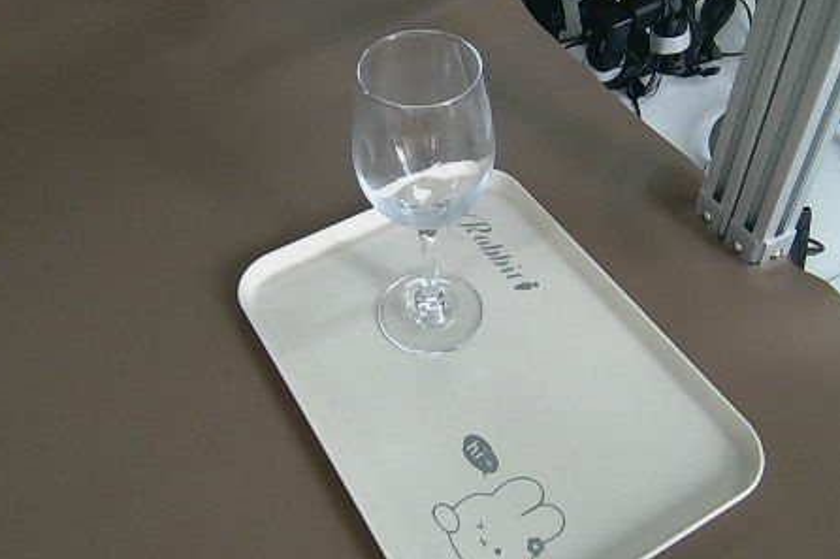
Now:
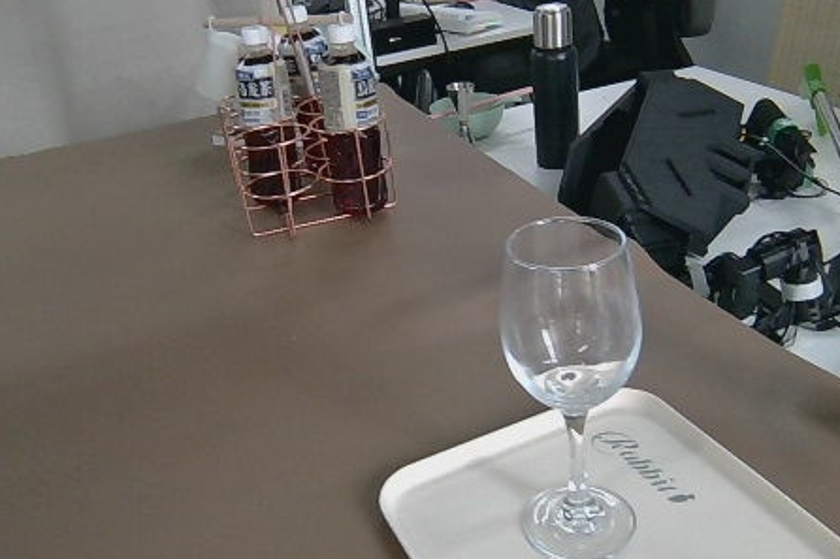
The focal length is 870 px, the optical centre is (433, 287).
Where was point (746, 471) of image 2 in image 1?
[587, 260]
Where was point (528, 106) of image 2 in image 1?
out of view
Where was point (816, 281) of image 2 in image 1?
[685, 33]
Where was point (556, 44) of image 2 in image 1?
out of view
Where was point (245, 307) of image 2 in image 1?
[84, 52]
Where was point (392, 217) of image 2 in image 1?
out of view
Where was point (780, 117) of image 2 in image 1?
out of view
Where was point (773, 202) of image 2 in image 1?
out of view
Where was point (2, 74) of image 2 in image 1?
out of view
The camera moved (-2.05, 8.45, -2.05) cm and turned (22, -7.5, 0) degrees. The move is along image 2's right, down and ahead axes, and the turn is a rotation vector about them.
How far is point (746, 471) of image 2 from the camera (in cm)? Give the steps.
Match in image 1: (587, 260)
Lens distortion: small
Corrected for the turn = (587, 260) rotated by (-22, 7.5, 0) degrees = (724, 613)
Parallax in y = 613 - 471 = 142 px
Pixels from centre = 613 - 287 = 326 px
Depth = (focal length * move down - pixels from centre * move ahead) / parallax = (870 * 8.45 - 326 * (-2.05)) / 142 = (7351.5 - (-668.3)) / 142 = 8019.8 / 142 = 56.5 cm
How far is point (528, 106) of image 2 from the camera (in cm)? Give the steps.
Match in image 1: out of view, so can't triangulate
Depth ~ 158.8 cm
